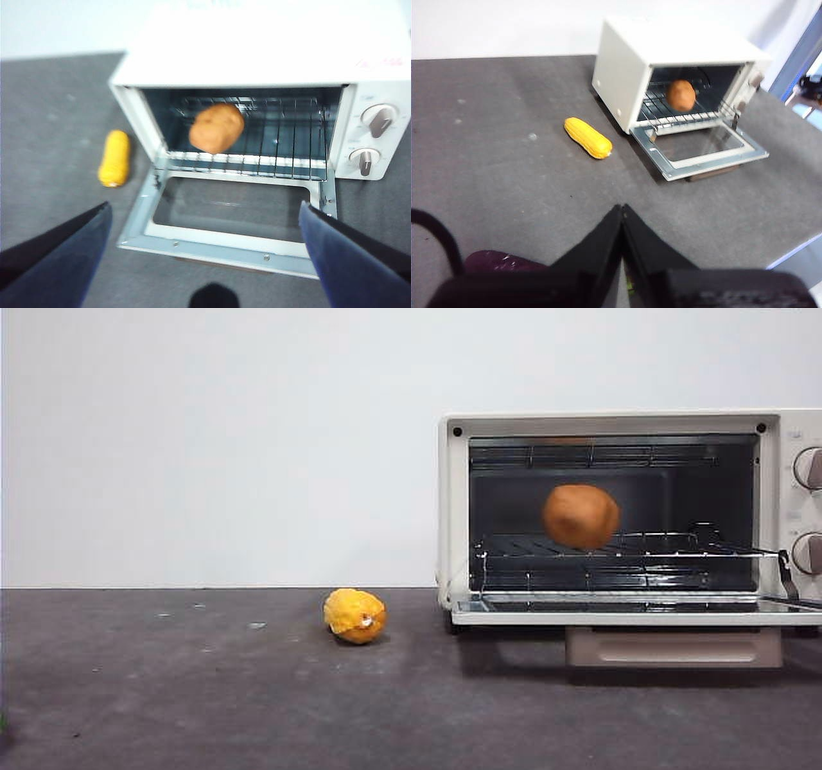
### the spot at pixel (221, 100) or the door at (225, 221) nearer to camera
The door at (225, 221).

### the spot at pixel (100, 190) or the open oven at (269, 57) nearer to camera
The open oven at (269, 57).

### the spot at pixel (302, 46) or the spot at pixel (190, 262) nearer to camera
The spot at pixel (302, 46).

